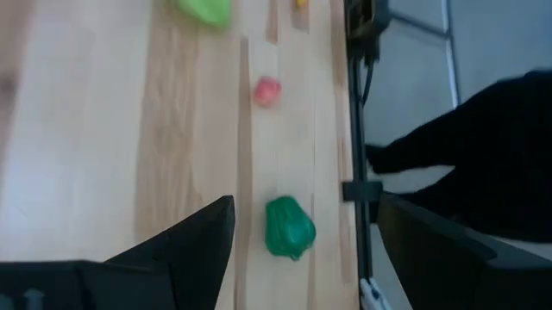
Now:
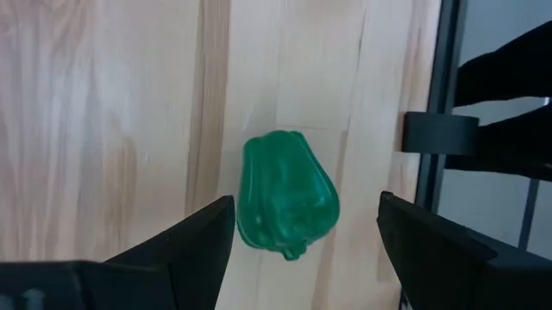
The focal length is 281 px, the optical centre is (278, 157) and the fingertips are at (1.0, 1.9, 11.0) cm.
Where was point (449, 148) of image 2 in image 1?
[369, 198]
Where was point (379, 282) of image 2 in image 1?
[344, 282]
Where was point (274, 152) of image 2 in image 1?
[283, 206]
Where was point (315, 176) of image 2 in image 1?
[303, 215]
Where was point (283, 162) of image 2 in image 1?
[287, 210]
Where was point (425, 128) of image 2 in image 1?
[354, 188]
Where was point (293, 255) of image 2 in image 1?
[296, 257]
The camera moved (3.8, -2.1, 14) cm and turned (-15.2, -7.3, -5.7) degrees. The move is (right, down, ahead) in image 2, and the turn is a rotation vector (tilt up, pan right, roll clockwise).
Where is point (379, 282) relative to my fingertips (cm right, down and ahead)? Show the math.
Same point in image 1: (344, 282)
Lens distortion: small
Without the rotation = (344, 282) rotated by (15.2, 7.3, 5.7) degrees = (367, 210)
Shift in y = 210 − 282 = -72 px
Pixels from centre = 210 − 157 = 53 px
Depth = (focal length × move down − pixels from centre × move ahead) / shift = (281 × (-2.1) − 53 × 14) / (-72) = (-590.1 − 742) / (-72) = -1332.1 / (-72) = 18.5 cm
Right of the camera = (x − centre x) × depth / focal length = (379 − 278) × 18.5 / 281 = 6.6 cm
Down from the camera = (y − centre y) × depth / focal length = (282 − 157) × 18.5 / 281 = 8.2 cm
Offset = (right, down, depth) − fingertips = (6.6, 8.2, 18.5) − (1.0, 1.9, 11.0) = (5.6, 6.3, 7.5) cm
Between the fingers? no
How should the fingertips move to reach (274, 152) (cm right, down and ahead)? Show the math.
Same point in image 1: (283, 206)
Lens distortion: small
Without the rotation = (283, 206) rotated by (15.2, 7.3, 5.7) degrees = (318, 133)
Shift in x = 318 − 274 = 44 px
Pixels from centre = 318 − 278 = 40 px
Depth = (focal length × move right − pixels from centre × move ahead) / shift = (281 × 3.8 − 40 × 14) / 44 = (1067.8 − 560) / 44 = 507.8 / 44 = 11.5 cm
Right of the camera = (x − centre x) × depth / focal length = (274 − 278) × 11.5 / 281 = -0.2 cm
Down from the camera = (y − centre y) × depth / focal length = (152 − 157) × 11.5 / 281 = -0.2 cm
Offset = (right, down, depth) − fingertips = (-0.2, -0.2, 11.5) − (1.0, 1.9, 11.0) = (-1.2, -2.1, 0.5) cm
Between the fingers? maybe
